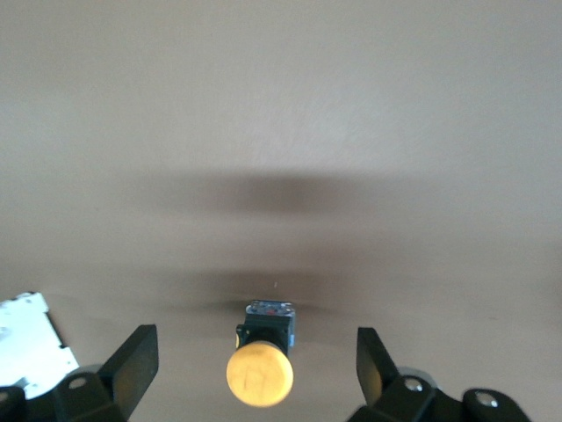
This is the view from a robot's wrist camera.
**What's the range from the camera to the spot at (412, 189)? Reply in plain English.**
I'd estimate 253 mm.

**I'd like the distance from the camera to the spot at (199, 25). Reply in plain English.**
About 246 mm.

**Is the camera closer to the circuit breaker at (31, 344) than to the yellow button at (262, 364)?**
no

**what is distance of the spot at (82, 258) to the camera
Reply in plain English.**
Depth: 273 mm.

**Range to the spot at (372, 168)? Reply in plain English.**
Its depth is about 253 mm.

